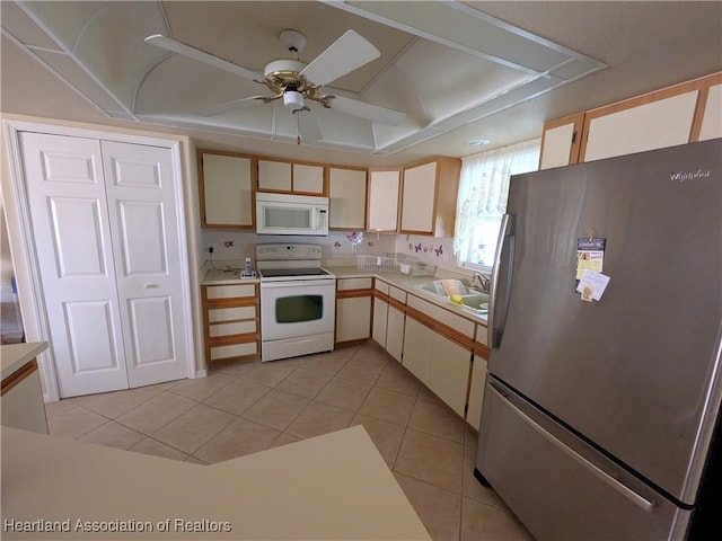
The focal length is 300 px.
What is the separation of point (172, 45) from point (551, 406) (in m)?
2.00

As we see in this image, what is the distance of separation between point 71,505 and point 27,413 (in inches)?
47.9

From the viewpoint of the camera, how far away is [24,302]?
2.15 m

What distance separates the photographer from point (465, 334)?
205 centimetres

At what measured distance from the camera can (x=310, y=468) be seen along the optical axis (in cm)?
68

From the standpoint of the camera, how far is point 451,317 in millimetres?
2178

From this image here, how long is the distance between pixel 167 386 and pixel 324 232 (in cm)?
203

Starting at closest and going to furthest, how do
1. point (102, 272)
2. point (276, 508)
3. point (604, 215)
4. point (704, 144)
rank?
point (276, 508) < point (704, 144) < point (604, 215) < point (102, 272)

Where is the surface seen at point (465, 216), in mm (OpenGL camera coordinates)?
(984, 505, -2791)

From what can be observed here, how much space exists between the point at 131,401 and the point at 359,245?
2713 millimetres

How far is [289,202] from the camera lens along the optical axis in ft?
10.0

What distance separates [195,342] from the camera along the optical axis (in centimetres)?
269

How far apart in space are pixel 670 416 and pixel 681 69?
1.31 m

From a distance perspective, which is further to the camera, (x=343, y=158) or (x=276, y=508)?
(x=343, y=158)

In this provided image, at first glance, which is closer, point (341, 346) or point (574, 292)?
point (574, 292)

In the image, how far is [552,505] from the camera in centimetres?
127

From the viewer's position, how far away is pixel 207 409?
2.30m

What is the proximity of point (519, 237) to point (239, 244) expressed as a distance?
282cm

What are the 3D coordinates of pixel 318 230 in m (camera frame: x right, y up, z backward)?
(-0.46, 0.43, -3.21)

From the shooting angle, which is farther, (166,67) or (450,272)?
(450,272)

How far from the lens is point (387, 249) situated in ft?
13.0

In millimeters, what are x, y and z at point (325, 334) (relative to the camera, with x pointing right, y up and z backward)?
(-387, -693, -3219)

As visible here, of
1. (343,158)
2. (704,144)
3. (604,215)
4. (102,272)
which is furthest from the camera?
(343,158)
